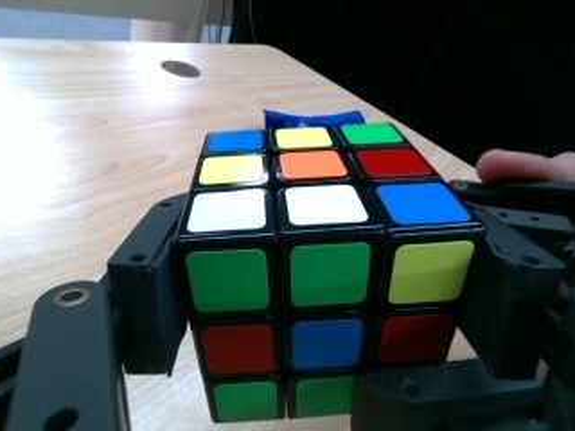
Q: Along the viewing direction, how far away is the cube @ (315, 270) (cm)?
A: 7.7 cm
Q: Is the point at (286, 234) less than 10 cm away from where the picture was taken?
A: yep
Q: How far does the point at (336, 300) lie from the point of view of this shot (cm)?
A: 8.1 cm
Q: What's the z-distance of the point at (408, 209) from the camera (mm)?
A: 79 mm
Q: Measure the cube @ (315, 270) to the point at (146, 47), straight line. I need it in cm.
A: 51.4 cm
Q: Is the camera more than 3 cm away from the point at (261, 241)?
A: yep
